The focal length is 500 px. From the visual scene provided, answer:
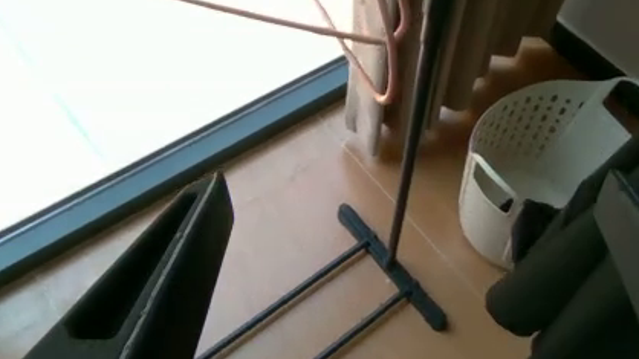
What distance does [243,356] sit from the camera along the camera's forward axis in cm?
114.0

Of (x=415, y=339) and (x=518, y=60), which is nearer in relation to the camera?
(x=415, y=339)

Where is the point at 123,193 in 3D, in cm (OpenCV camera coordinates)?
(-50.0, 3.8, 135.5)

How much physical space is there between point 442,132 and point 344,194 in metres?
0.363

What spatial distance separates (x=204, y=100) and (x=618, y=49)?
1295mm

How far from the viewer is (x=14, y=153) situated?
1292 millimetres

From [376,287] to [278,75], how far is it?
0.750 meters

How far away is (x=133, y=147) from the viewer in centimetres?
145.5

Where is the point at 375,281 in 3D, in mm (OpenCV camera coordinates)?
(139, 254, 1223)

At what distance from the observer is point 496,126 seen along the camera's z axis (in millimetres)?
1176

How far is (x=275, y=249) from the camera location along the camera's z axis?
128.8 cm

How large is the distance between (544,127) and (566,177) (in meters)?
0.159

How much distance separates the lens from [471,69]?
1.318 m

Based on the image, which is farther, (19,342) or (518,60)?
(518,60)

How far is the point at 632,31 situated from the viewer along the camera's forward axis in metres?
1.455

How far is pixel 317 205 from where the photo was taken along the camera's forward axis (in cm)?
135.7

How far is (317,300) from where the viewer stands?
120.6 centimetres

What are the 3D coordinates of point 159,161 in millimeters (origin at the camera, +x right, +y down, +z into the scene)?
(-427, -47, 1421)

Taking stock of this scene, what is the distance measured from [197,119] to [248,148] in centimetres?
18.0

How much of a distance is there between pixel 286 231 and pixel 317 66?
60.4 cm
